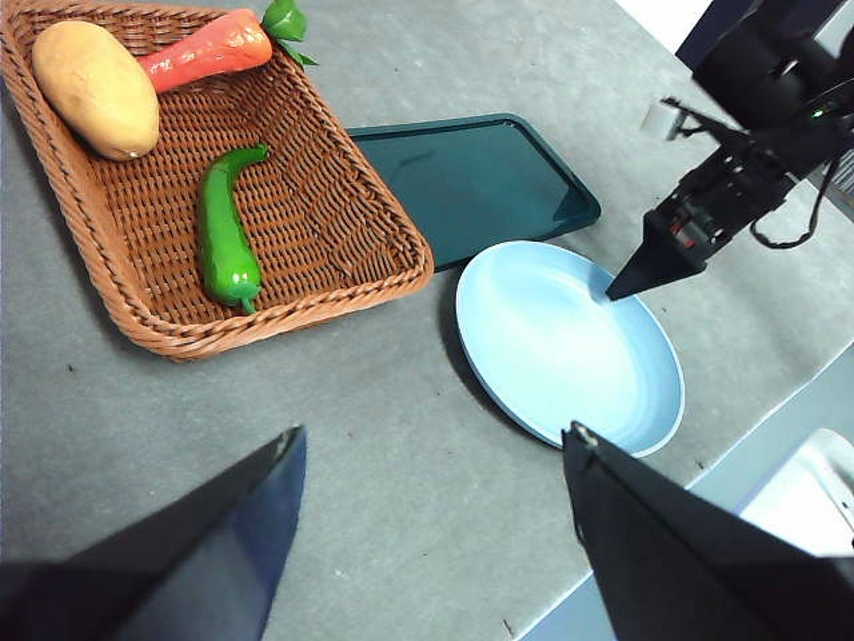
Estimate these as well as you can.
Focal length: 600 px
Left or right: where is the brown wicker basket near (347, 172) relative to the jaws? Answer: Left.
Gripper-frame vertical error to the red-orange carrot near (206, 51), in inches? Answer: Up by 3.9 in.
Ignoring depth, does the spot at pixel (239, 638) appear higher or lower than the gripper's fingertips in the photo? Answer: Lower.
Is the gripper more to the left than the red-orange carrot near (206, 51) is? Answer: No.
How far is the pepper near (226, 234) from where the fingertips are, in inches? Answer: 11.0 in.
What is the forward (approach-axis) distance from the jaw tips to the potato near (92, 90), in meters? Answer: 0.267 m.
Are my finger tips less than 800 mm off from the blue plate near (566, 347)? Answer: Yes.
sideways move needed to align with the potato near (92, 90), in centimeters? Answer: Left by 20.2 cm.
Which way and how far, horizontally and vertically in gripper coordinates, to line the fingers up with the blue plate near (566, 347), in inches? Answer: Right by 4.1 in and down by 4.7 in.
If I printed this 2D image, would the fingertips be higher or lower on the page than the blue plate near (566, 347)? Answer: Lower.
